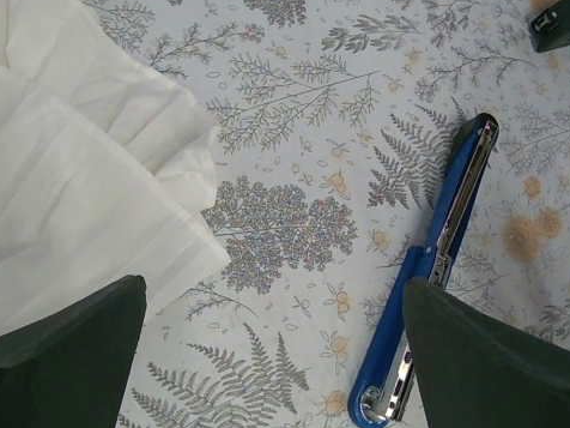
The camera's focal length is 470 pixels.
Laterally, the white cloth @ (55, 166) lies away from the gripper tips by 0.13 m to the left.
Counting only the direction the gripper points, the white cloth @ (55, 166) is ahead of the jaw tips by 0.12 m.
